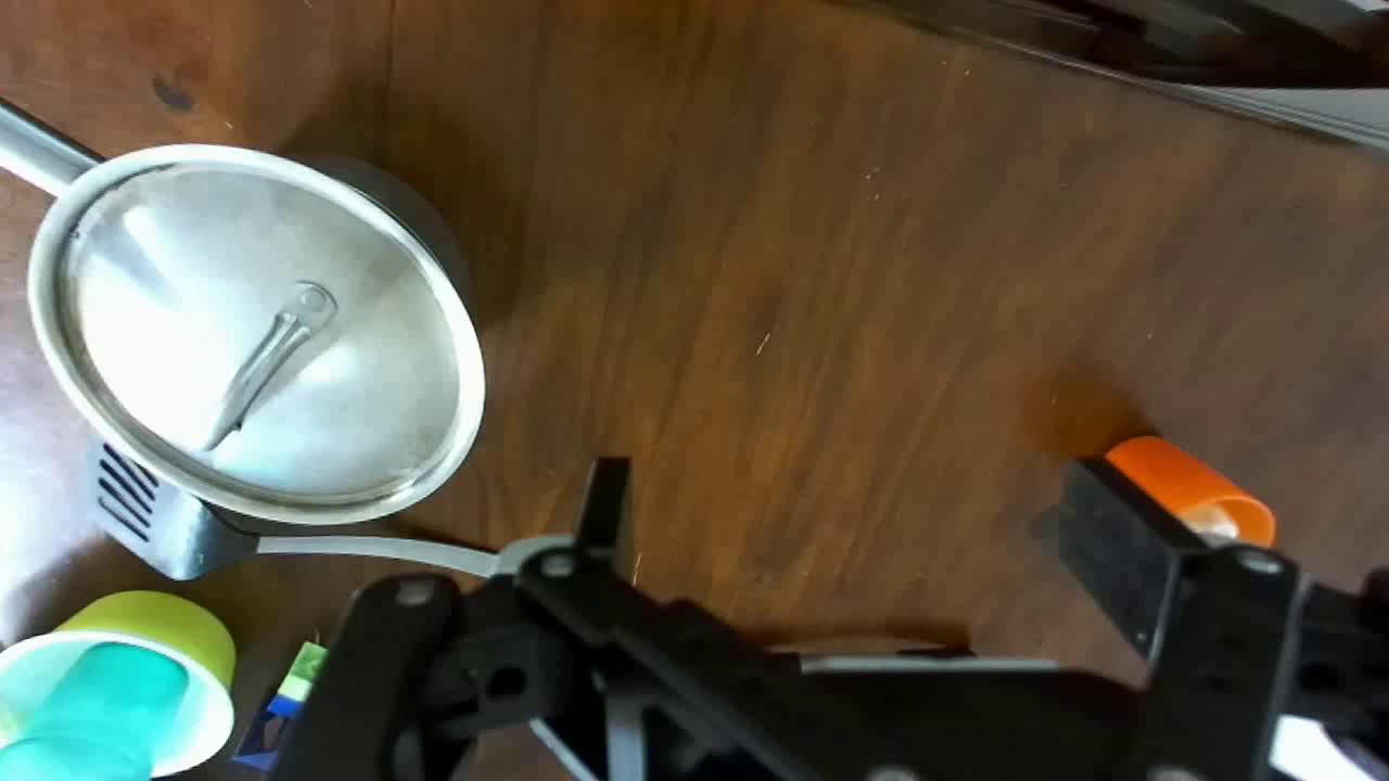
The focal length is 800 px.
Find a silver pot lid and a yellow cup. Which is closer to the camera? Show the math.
Silver pot lid: at (267, 343), depth ≈ 33.2 cm
Yellow cup: at (147, 619), depth ≈ 50.2 cm
Depths: 33.2 < 50.2
Answer: silver pot lid
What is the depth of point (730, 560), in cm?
56.7
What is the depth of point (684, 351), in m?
0.480
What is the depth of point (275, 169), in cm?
31.4
